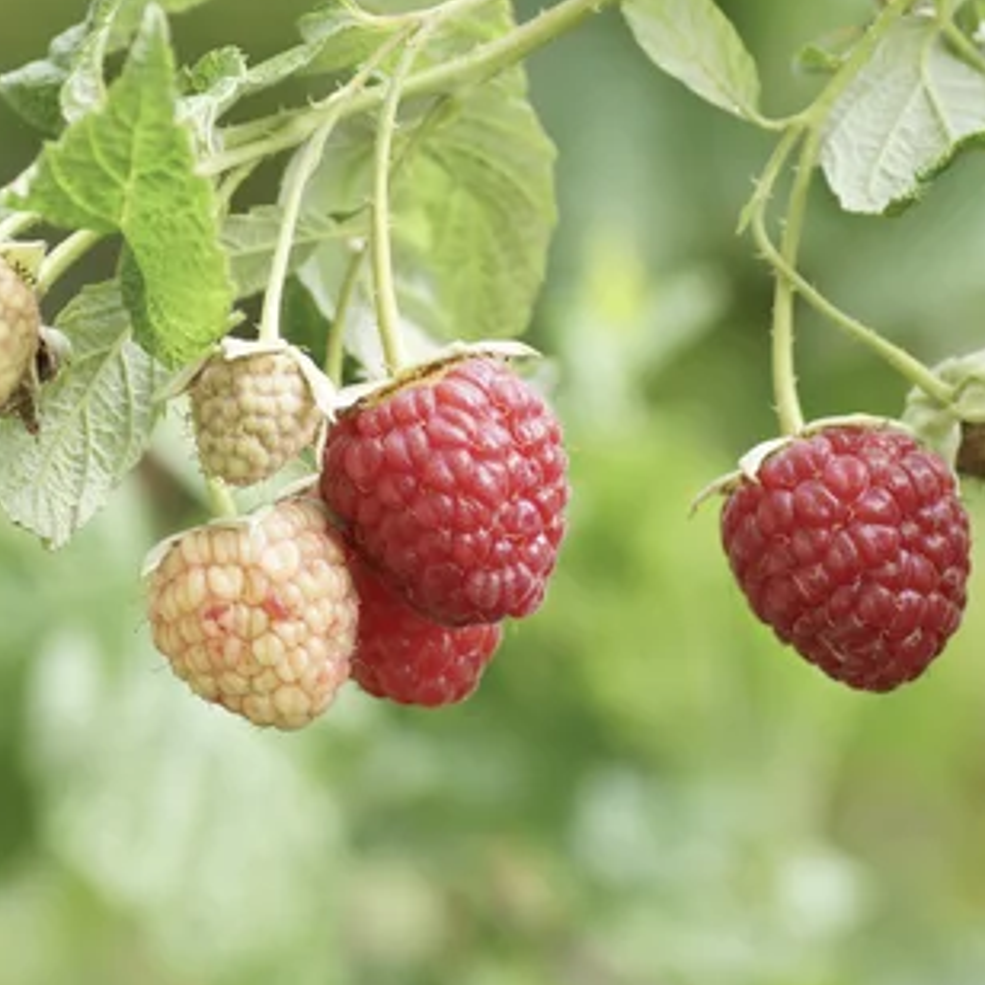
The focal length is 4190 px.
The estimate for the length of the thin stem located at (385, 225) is 27 millimetres.
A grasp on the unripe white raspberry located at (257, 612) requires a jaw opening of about 18 millimetres.
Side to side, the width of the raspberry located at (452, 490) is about 21 millimetres.
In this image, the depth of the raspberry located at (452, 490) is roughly 344 millimetres.
